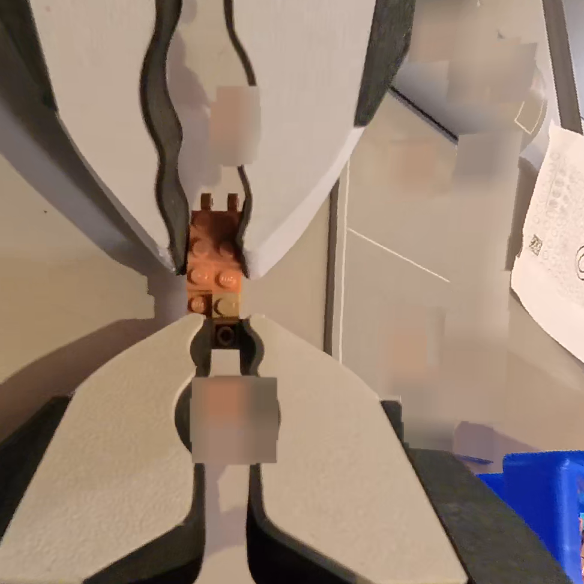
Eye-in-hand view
<question>Is the spot at pixel (275, 566) less than 6 in away from where the picture was taken?</question>
<answer>Yep</answer>
<question>Give the depth of the spot at pixel (388, 454) relative to the camera. (Unit: inches) Round it.</question>
<answer>3 in</answer>
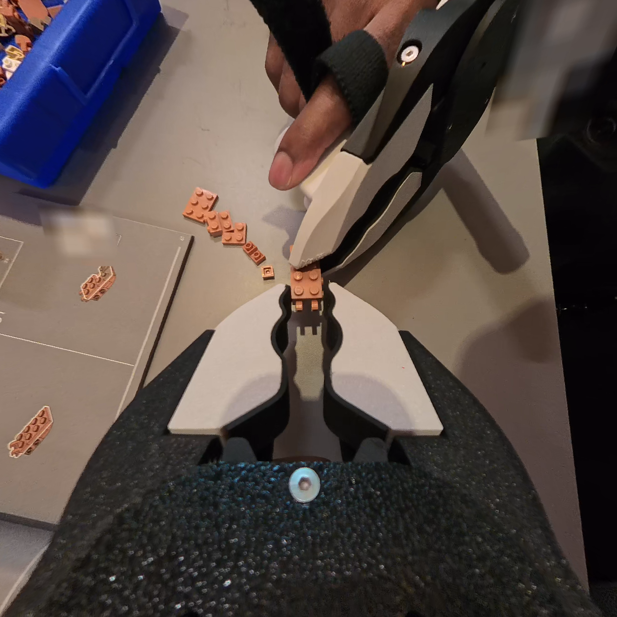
<question>Is the spot at pixel (25, 3) less than 6 in away from where the picture was taken?</question>
<answer>Nope</answer>
<question>Give the depth of the spot at pixel (420, 68) relative to the camera. (Unit: inches) Round it.</question>
<answer>4 in</answer>
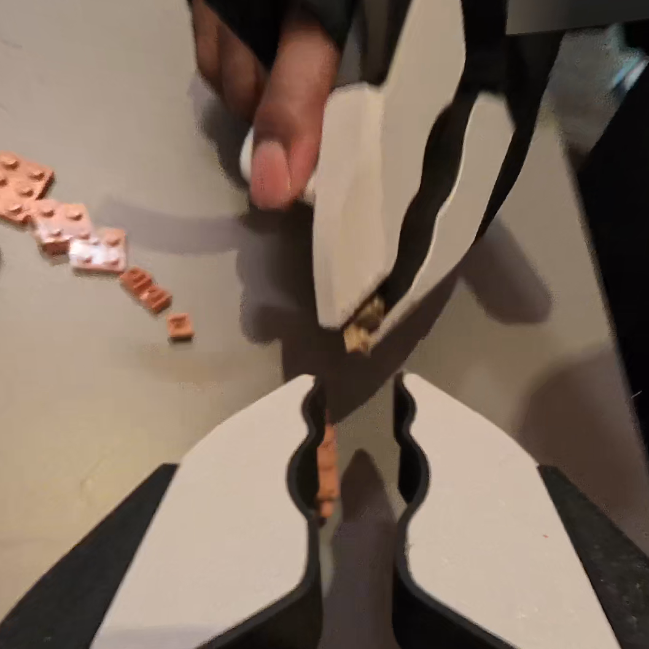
<question>Is the spot at pixel (148, 347) less than 10 in away from where the picture was taken?</question>
<answer>Yep</answer>
<question>Give the depth of the spot at pixel (10, 549) relative to the camera. (Unit: inches) Round it.</question>
<answer>5 in</answer>
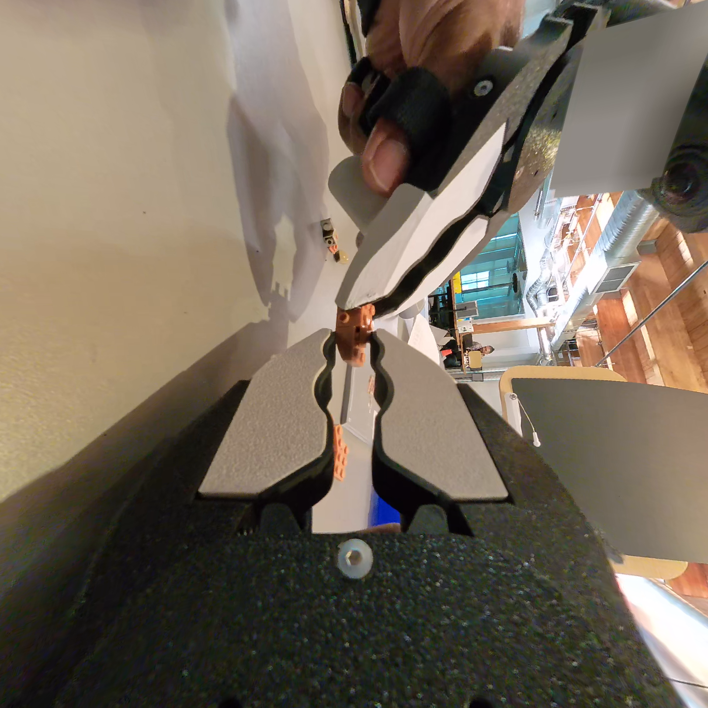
<question>Is the spot at pixel (98, 377) less than 7 in away from where the picture was taken?</question>
<answer>Yep</answer>
<question>Give the depth of the spot at pixel (119, 187) relative to the camera. (Unit: inches) Round it.</question>
<answer>3 in</answer>
